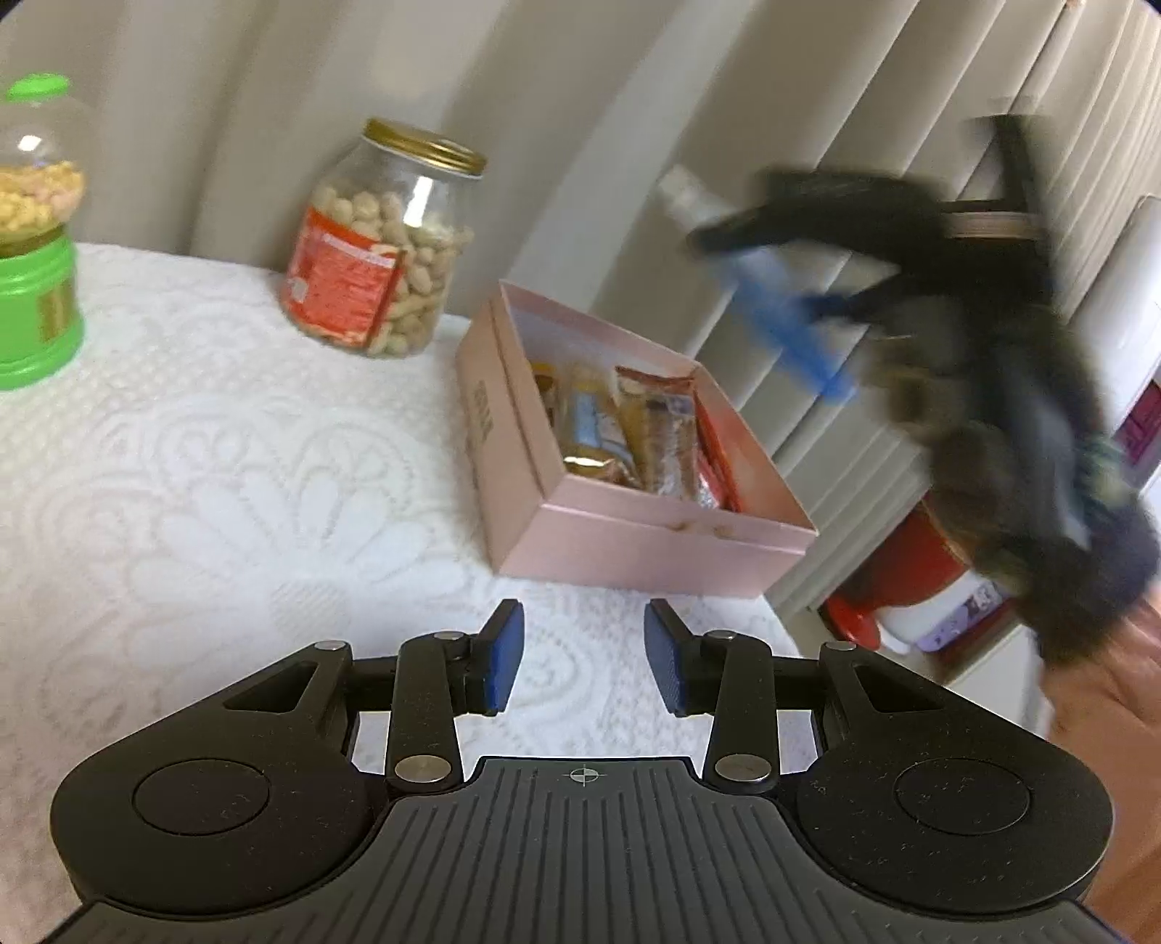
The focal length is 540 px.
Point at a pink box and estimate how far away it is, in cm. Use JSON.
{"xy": [558, 526], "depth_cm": 24.1}
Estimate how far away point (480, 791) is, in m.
0.056
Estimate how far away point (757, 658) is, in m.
0.088
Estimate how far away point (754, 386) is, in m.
0.523
